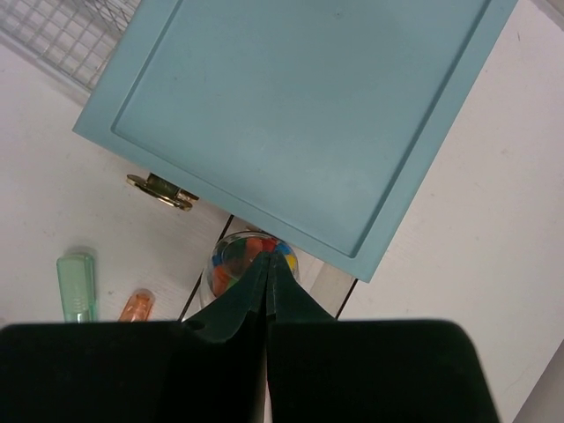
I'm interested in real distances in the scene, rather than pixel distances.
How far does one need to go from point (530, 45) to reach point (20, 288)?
534 millimetres

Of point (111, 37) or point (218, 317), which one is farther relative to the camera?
point (111, 37)

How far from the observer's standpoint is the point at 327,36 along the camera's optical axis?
17.3 centimetres

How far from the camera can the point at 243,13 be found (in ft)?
0.54

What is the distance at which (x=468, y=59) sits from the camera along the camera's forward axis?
18.3 centimetres

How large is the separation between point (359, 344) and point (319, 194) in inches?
5.83

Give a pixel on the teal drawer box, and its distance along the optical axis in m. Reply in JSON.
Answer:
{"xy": [291, 115], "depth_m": 0.173}

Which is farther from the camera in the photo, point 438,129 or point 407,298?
point 407,298

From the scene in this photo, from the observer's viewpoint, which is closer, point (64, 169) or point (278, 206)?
point (278, 206)

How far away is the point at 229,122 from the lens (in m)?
0.17

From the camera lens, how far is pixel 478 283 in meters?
0.36

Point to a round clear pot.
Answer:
(247, 255)

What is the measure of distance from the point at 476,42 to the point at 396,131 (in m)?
0.07

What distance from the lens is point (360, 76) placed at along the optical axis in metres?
0.18

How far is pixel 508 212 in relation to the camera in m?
0.36

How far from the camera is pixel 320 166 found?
0.582 feet

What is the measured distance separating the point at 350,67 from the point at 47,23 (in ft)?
0.86

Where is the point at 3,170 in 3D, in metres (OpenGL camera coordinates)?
(-0.231, 0.036, -0.284)

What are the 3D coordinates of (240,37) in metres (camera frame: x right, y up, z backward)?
(-0.021, 0.085, -0.166)
